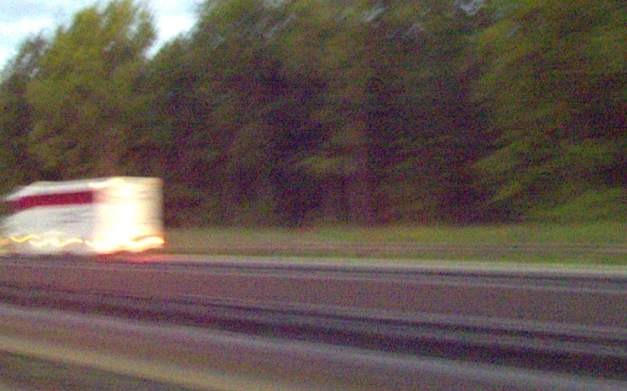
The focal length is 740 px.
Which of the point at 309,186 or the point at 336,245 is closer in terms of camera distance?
the point at 336,245

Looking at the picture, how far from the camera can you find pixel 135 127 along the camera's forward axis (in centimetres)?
6240

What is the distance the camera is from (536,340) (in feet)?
16.9

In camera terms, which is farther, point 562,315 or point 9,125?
point 9,125

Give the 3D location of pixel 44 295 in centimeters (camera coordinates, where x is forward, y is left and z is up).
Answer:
(874, 327, -119)

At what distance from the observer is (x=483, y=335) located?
209 inches

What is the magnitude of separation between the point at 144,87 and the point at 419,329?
190 ft

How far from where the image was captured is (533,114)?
39.8 meters

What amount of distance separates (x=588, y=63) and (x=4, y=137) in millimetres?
51762

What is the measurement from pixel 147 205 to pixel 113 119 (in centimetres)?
2794

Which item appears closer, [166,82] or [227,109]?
[227,109]

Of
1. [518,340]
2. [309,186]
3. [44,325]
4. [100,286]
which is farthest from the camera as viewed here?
[309,186]

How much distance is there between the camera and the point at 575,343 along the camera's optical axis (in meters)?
5.01

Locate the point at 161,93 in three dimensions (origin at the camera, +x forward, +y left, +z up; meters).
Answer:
(59.48, 12.42, 8.06)

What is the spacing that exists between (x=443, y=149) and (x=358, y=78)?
13001 mm

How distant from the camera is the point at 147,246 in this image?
35.3 metres

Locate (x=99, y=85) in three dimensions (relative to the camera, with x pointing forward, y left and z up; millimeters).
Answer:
(61345, 18053, 9001)

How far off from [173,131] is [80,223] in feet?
102

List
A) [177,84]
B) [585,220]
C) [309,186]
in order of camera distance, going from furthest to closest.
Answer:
[177,84]
[309,186]
[585,220]

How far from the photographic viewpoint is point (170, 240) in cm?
3589

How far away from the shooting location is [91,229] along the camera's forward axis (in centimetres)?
3584

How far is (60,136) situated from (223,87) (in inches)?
642

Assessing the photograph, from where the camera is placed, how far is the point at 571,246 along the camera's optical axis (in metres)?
31.7
